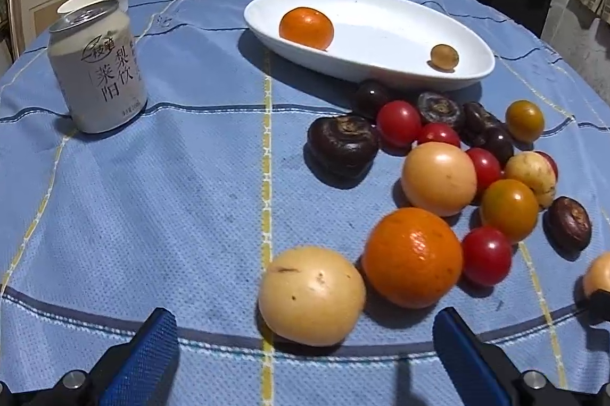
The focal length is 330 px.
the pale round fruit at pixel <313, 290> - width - 4.0 cm
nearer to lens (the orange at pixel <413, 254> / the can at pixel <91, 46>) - The orange
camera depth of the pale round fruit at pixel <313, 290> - 11.7 cm
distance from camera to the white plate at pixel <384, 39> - 31.1 cm
